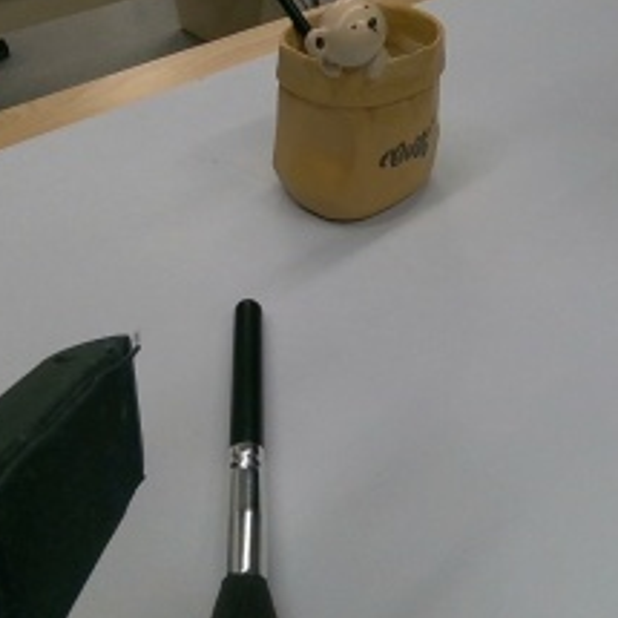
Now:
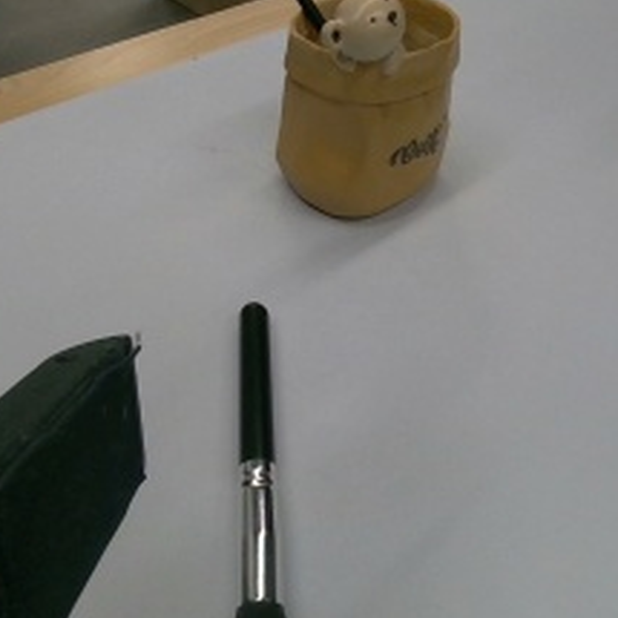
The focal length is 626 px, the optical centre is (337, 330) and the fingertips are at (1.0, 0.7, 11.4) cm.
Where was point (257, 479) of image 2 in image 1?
[245, 462]
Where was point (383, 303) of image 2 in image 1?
[375, 300]
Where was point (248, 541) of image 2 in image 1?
[234, 519]
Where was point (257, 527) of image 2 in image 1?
[243, 505]
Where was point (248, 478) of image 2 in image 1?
[236, 460]
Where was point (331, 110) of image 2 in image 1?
[321, 116]
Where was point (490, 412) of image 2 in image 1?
[478, 404]
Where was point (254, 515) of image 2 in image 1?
[240, 494]
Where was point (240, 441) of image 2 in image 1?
[230, 431]
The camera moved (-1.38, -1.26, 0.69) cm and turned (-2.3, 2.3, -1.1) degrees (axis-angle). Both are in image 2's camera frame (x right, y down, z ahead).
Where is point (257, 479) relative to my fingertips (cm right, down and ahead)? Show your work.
Same point in image 1: (245, 462)
Lens distortion: small
Corrected for the turn = (245, 462) rotated by (2.3, -2.3, 1.1) degrees = (218, 435)
Parallax in y = 435 - 479 = -44 px
Pixels from centre = 435 - 330 = 105 px
Depth = (focal length * move down - pixels from centre * move ahead) / parallax = (626 * (-1.26) - 105 * 0.69) / (-44) = (-788.76 - 72.45) / (-44) = -861.21 / (-44) = 19.6 cm
Right of the camera = (x - centre x) * depth / focal length = (257 - 337) * 19.6 / 626 = -2.5 cm
Down from the camera = (y - centre y) * depth / focal length = (479 - 330) * 19.6 / 626 = 4.7 cm
Offset = (right, down, depth) - fingertips = (-2.5, 4.7, 19.6) - (1.0, 0.7, 11.4) = (-3.5, 4.0, 8.2) cm
Is that point where the fingertips would close? no
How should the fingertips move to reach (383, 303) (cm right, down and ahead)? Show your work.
Same point in image 1: (375, 300)
Lens distortion: small
Corrected for the turn = (375, 300) rotated by (2.3, -2.3, 1.1) degrees = (351, 275)
Parallax in x = 351 - 383 = -32 px
Pixels from centre = 351 - 337 = 14 px
Depth = (focal length * move right - pixels from centre * move ahead) / parallax = (626 * (-1.38) - 14 * 0.69) / (-32) = (-863.88 - 9.66) / (-32) = -873.54 / (-32) = 27.3 cm
Right of the camera = (x - centre x) * depth / focal length = (383 - 337) * 27.3 / 626 = 2.0 cm
Down from the camera = (y - centre y) * depth / focal length = (303 - 330) * 27.3 / 626 = -1.2 cm
Offset = (right, down, depth) - fingertips = (2.0, -1.2, 27.3) - (1.0, 0.7, 11.4) = (1.0, -1.9, 15.9) cm
Is that point where the fingertips would close? no
